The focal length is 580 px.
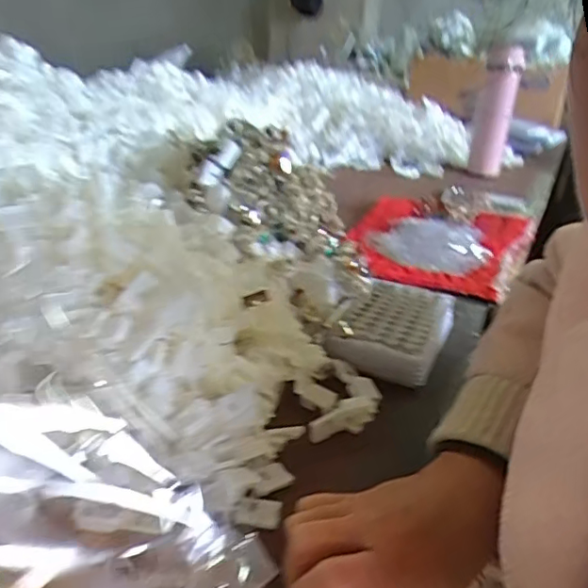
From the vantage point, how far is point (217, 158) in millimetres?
580

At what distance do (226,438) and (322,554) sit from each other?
0.370 feet

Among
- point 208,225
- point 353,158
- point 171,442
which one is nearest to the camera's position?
point 171,442

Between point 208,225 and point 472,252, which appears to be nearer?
point 208,225

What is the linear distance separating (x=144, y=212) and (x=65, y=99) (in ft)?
1.326

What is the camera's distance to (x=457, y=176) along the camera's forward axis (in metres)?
1.080

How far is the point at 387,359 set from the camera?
0.495 m

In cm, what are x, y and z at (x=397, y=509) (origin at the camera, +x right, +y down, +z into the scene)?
(5.7, 11.9, 32.0)

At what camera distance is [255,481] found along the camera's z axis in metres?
0.376

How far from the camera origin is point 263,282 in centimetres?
50.7

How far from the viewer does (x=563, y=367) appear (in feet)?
0.901

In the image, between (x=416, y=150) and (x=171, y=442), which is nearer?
(x=171, y=442)

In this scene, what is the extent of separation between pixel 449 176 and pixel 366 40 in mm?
1388

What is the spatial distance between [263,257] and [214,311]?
0.109 meters

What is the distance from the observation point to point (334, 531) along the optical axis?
0.307 meters

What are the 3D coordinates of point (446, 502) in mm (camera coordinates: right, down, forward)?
(85, 116, 324)

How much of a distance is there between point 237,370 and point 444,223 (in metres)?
0.505

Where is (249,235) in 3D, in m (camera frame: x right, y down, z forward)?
(-0.040, -0.053, 0.521)

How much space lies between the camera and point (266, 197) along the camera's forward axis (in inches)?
23.46

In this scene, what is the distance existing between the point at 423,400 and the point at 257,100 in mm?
818

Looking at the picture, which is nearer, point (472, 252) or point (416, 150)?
point (472, 252)

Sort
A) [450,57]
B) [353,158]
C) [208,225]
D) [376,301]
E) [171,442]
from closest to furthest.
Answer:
[171,442] < [208,225] < [376,301] < [353,158] < [450,57]

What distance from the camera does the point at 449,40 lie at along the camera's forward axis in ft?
4.593
